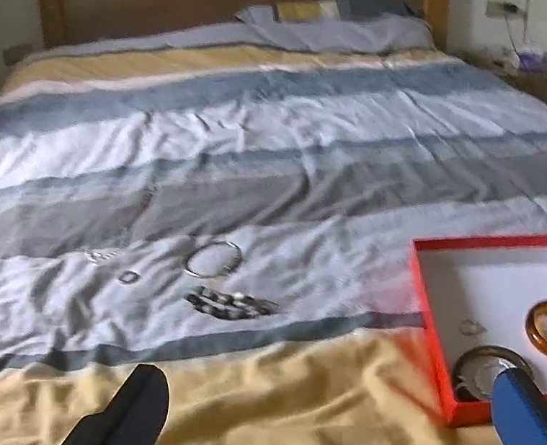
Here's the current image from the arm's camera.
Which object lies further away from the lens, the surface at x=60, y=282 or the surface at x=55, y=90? the surface at x=55, y=90
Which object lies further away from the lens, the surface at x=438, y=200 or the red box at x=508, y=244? the surface at x=438, y=200
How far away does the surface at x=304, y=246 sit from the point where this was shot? 526 mm
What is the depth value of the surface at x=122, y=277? 495 mm
